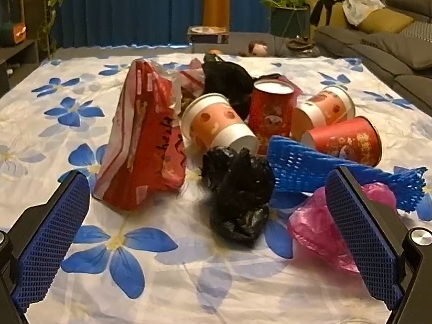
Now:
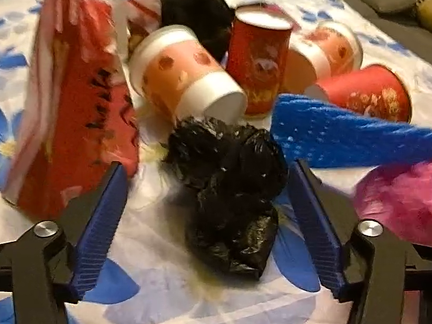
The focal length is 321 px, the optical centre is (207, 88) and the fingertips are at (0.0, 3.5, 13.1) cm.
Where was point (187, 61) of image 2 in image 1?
[219, 116]
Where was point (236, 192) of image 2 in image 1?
[239, 190]
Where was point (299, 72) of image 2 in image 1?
[301, 123]
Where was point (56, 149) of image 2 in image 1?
[136, 164]
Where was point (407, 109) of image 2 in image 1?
[377, 148]
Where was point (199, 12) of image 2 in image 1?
[231, 82]
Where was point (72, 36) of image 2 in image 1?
[148, 98]
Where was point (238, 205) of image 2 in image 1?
[240, 198]
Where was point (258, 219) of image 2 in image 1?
[254, 209]
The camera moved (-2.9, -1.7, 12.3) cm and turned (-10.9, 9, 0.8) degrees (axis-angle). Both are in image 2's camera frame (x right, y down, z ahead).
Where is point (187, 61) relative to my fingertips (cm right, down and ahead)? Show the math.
Match in image 1: (219, 116)
Lens distortion: small
Without the rotation = (219, 116) rotated by (10.9, -9, -0.8) degrees = (168, 55)
Parallax in x = 168 − 187 = -19 px
Pixels from centre = 168 − 207 = -39 px
Depth = (focal length × move right − pixels from centre × move ahead) ÷ parallax = (321 × (-2.9) − (-39) × 12.3) ÷ (-19) = (-930.9 − (-479.7)) ÷ (-19) = -451.2 ÷ (-19) = 23.7 cm
Right of the camera = (x − centre x) × depth ÷ focal length = (187 − 207) × 23.7 ÷ 321 = -1.5 cm
Down from the camera = (y − centre y) × depth ÷ focal length = (61 − 88) × 23.7 ÷ 321 = -2.0 cm
From the fingertips = (right, down, depth) − fingertips = (-1.5, -2.0, 23.7) − (0.0, 3.5, 13.1) = (-1.5, -5.5, 10.6) cm
Would the fingertips close on that exact spot? no
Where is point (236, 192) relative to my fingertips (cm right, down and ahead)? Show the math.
Match in image 1: (239, 190)
Lens distortion: small
Without the rotation = (239, 190) rotated by (10.9, -9, -0.8) degrees = (189, 125)
Parallax in y = 125 − 192 = -67 px
Pixels from centre = 125 − 88 = 37 px
Depth = (focal length × move down − pixels from centre × move ahead) ÷ parallax = (321 × (-1.7) − 37 × 12.3) ÷ (-67) = (-545.7 − 455.1) ÷ (-67) = -1000.8 ÷ (-67) = 14.9 cm
Right of the camera ≈ 1.4 cm
Down from the camera ≈ 5.0 cm
From the fingertips = (right, down, depth) − fingertips = (1.4, 5.0, 14.9) − (0.0, 3.5, 13.1) = (1.4, 1.5, 1.8) cm
Would the fingertips close on that exact spot? no
